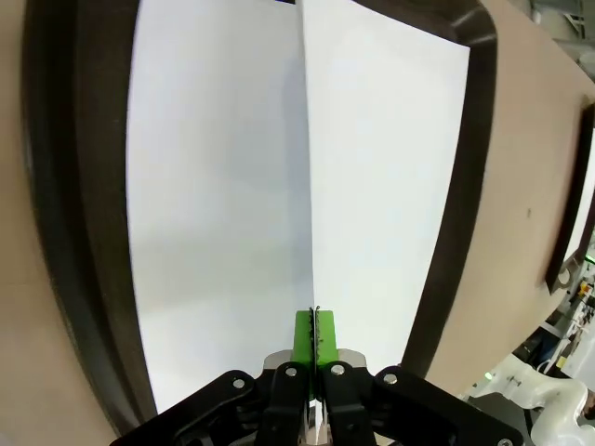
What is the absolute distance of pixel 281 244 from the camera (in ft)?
0.66

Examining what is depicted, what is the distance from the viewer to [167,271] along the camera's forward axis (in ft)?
0.56

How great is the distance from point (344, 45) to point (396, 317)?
0.732ft

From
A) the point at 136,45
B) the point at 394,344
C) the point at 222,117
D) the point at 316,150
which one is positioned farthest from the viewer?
the point at 394,344

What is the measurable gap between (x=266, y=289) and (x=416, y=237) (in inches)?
5.07

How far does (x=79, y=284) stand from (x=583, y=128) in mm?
718

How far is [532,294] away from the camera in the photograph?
0.54 m

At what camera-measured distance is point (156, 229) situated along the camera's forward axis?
0.520 ft

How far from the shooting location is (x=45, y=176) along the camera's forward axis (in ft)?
0.36

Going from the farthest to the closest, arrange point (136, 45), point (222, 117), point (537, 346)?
point (537, 346) > point (222, 117) > point (136, 45)

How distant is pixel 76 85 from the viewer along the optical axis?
11.2 cm

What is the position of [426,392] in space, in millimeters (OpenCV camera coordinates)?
(37, 46, 89)

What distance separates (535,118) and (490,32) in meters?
0.19

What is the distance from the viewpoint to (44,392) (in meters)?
0.15

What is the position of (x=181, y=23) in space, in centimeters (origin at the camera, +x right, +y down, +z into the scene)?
(-5.5, -9.9, 12.5)

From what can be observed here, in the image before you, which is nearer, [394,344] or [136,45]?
[136,45]

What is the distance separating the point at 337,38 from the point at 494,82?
0.13 meters

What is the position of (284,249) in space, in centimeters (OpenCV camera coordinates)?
(-1.0, 0.7, 20.3)

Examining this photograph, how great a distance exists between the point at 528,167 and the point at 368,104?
0.28 metres

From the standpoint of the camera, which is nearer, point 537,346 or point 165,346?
point 165,346

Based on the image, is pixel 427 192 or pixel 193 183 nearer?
pixel 193 183

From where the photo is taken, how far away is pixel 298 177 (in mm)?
188

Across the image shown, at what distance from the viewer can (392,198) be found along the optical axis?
0.23m
